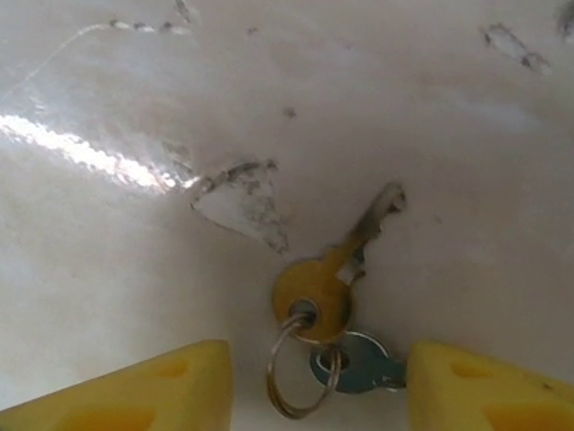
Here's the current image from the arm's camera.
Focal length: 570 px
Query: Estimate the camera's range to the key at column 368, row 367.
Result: About 9.6 cm.
